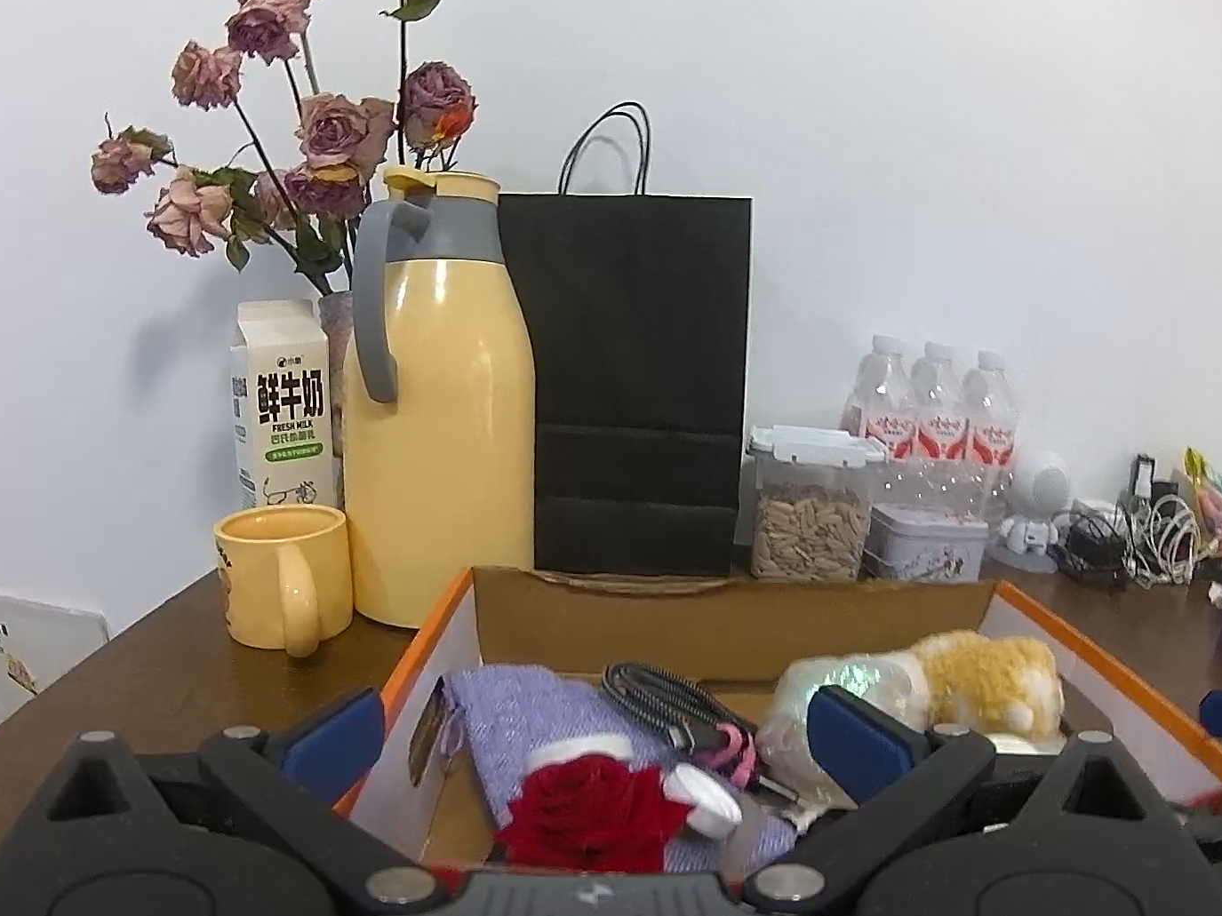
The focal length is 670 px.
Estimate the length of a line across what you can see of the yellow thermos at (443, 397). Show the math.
Physical size ≈ 13.7 cm
Endpoints: (339, 397), (535, 397)
Size in the image = 535 - 339 = 196 px
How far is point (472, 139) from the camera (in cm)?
58.7
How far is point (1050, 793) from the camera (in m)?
0.069
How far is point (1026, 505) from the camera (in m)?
0.617
